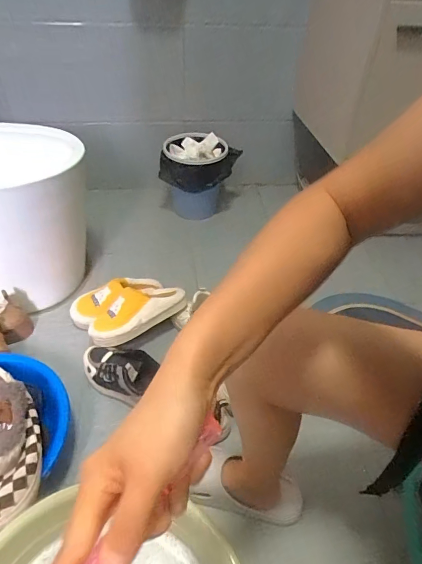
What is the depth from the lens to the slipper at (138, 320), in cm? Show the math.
Opposite edges: (92, 341), (182, 289)
Actual span across the line of sight ≈ 25.7 cm
Apparent span = √((182 - 92)² + (341 - 289)²) = 104 px
Focal length ≈ 380 px
Depth = focal length × actual span / apparent span = 380 × 25.7 / 104 = 93.9 cm
